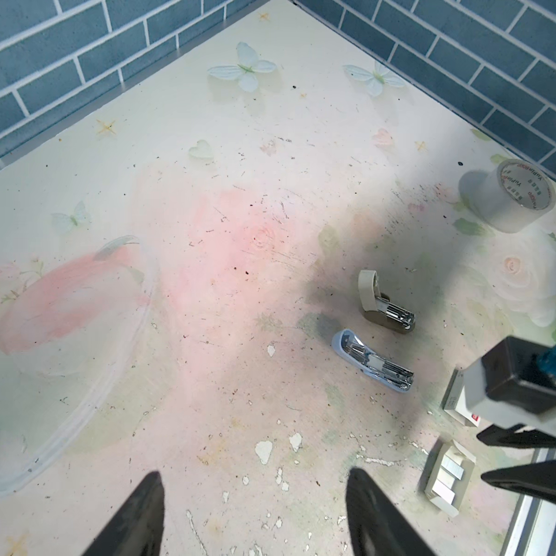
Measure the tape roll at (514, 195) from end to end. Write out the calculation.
Real size ≈ 8.6 cm
Edge pixels: (492, 172), (534, 220)
Size in the image = √((534 - 492)² + (220 - 172)²) = 64 px
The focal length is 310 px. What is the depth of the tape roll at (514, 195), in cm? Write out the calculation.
Depth = focal length · real size / size in the image = 310 · 8.6 / 64 = 41.7 cm
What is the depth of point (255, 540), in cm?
29.8
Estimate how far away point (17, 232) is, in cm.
37.5
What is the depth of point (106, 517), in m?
0.29
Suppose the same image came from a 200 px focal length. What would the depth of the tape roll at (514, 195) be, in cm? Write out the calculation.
Depth = focal length · real size / size in the image = 200 · 8.6 / 64 = 26.9 cm
